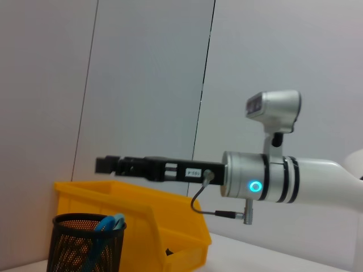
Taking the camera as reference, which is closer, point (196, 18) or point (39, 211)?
point (39, 211)

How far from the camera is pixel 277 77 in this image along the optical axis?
0.842 m

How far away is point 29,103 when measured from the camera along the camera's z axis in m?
0.492

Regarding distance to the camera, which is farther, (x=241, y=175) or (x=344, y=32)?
(x=344, y=32)

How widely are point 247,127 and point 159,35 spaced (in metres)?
0.313

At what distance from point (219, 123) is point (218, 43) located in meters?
0.216

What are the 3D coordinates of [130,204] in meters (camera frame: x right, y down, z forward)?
(-0.063, 0.090, 0.464)

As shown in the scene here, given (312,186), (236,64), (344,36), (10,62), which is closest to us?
(312,186)

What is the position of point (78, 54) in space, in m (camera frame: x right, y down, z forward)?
(-0.159, -0.133, 0.557)

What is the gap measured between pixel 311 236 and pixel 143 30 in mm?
575

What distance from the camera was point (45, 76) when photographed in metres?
0.509

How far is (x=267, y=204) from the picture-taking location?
827mm

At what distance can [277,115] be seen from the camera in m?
0.380

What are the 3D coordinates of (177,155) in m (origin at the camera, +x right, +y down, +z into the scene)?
(-0.001, 0.046, 0.861)

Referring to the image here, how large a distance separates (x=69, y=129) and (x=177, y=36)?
1.216ft

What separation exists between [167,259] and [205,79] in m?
0.586

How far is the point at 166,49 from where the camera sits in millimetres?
767

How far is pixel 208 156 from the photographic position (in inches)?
35.64

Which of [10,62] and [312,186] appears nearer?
[312,186]

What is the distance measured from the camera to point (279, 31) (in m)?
0.849

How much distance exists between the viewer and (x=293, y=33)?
0.834m

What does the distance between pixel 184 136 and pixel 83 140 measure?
342mm

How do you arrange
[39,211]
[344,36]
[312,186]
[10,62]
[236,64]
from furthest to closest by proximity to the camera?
[236,64] → [344,36] → [39,211] → [10,62] → [312,186]
